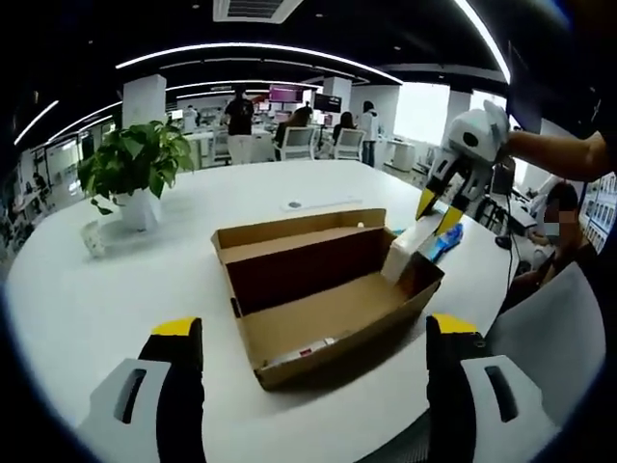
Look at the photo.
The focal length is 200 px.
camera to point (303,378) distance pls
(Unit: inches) 8.2 in
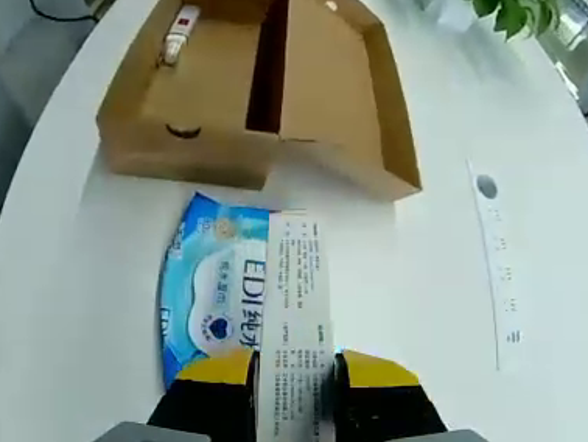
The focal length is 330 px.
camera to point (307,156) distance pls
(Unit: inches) 10.1 in
